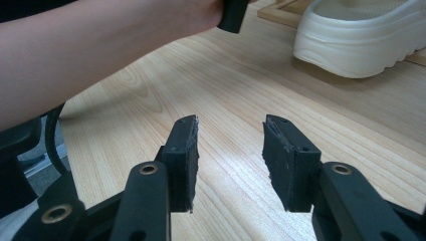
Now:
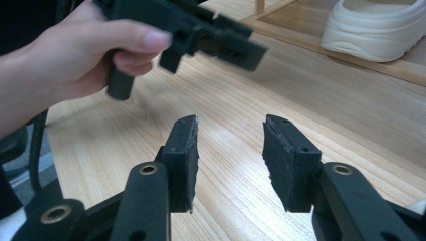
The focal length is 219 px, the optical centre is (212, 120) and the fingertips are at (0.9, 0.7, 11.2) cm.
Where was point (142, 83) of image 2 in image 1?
[153, 72]
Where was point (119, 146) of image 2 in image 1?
[131, 137]
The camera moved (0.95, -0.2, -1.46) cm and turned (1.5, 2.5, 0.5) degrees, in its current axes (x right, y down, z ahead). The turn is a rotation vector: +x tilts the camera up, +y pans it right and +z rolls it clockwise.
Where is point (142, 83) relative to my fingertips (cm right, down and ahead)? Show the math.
Match in image 1: (153, 72)
Lens distortion: small
Corrected for the turn = (153, 72) rotated by (-1.5, -2.5, -0.5) degrees = (143, 78)
Shift in y = 78 - 83 = -5 px, too small to triangulate
Estimated depth ≈ 30.4 cm
Right of the camera = (x - centre x) × depth / focal length = (142 - 212) × 30.4 / 219 = -9.7 cm
Down from the camera = (y - centre y) × depth / focal length = (83 - 120) × 30.4 / 219 = -5.1 cm
Offset = (right, down, depth) - fingertips = (-9.7, -5.1, 30.4) - (0.9, 0.7, 11.2) = (-10.6, -5.8, 19.2) cm
Is that point where the fingertips would close? no
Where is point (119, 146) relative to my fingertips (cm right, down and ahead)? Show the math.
Match in image 1: (131, 137)
Lens distortion: small
Corrected for the turn = (131, 137) rotated by (-1.5, -2.5, -0.5) degrees = (120, 144)
Shift in y = 144 - 146 = -2 px, too small to triangulate
Estimated depth ≈ 22.9 cm
Right of the camera = (x - centre x) × depth / focal length = (119 - 212) × 22.9 / 219 = -9.7 cm
Down from the camera = (y - centre y) × depth / focal length = (146 - 120) × 22.9 / 219 = 2.7 cm
Offset = (right, down, depth) - fingertips = (-9.7, 2.7, 22.9) - (0.9, 0.7, 11.2) = (-10.6, 2.0, 11.7) cm
Is that point where the fingertips would close? no
